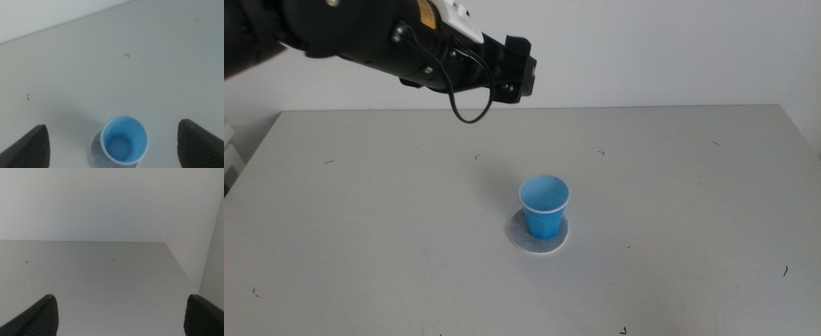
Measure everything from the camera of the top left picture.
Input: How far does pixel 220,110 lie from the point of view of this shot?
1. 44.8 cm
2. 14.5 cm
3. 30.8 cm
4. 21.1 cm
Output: 1. 44.8 cm
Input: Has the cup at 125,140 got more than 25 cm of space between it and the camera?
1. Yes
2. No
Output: 1. Yes
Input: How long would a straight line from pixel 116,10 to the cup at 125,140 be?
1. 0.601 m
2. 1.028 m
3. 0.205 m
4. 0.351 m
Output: 4. 0.351 m
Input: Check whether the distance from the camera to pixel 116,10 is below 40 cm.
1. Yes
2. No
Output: 2. No
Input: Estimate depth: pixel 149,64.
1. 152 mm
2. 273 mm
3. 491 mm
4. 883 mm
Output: 3. 491 mm
